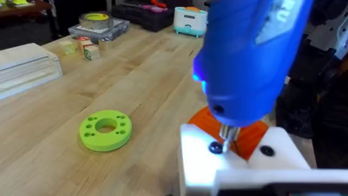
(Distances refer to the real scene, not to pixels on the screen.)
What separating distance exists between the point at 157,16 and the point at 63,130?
0.585 m

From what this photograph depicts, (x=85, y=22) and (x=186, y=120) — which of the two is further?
(x=85, y=22)

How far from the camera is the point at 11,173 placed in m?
0.288

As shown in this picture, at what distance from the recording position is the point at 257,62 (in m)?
0.091

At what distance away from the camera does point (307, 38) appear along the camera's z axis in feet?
1.222

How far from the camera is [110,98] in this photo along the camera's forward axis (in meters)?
0.444

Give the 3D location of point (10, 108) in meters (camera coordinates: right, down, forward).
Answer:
(-0.321, 0.017, 0.391)

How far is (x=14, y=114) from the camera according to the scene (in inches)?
14.93

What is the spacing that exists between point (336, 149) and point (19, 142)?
1539 mm

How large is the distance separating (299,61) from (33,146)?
50.9cm

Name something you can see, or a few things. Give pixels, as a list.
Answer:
- white block [201,163]
- small blue light [197,76]

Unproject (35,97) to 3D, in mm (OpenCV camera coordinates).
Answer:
(-295, -6, 425)

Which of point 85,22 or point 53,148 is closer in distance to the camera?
point 53,148

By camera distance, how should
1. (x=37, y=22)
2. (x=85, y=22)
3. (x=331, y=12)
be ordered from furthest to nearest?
(x=37, y=22), (x=85, y=22), (x=331, y=12)

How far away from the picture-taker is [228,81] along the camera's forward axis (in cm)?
9.9

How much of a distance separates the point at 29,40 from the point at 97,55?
2625 millimetres

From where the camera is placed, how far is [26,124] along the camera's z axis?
14.27 inches

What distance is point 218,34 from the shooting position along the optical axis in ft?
0.309
